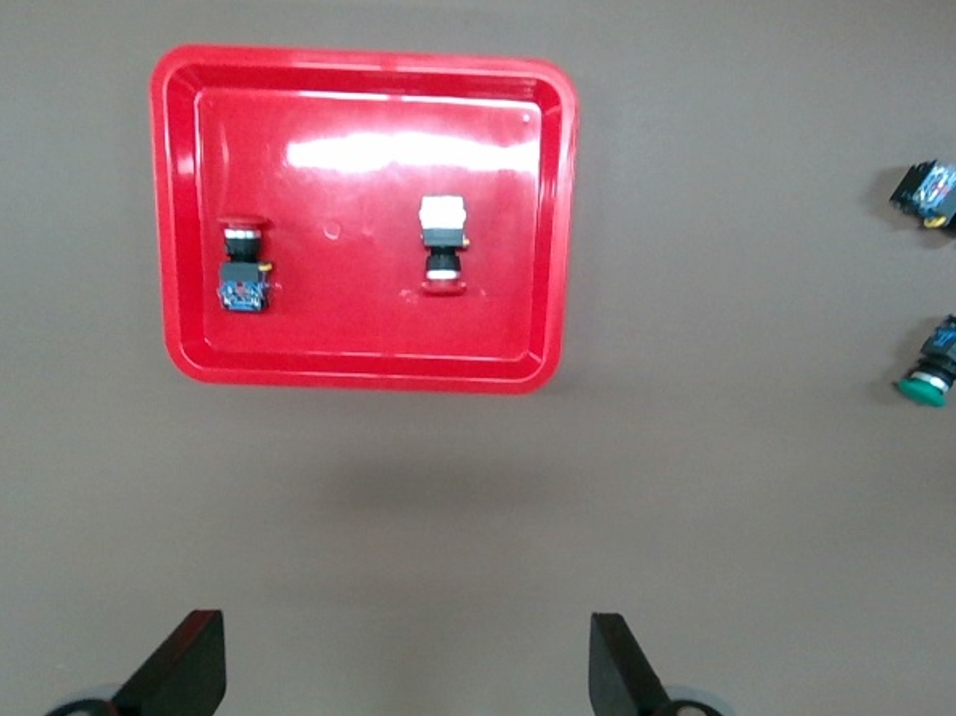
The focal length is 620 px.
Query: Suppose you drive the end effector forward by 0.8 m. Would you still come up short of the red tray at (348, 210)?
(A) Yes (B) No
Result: (B) No
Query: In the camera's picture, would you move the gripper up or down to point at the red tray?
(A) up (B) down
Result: (A) up
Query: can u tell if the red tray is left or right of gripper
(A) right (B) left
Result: (B) left
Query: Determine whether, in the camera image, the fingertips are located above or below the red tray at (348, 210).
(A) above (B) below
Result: (B) below
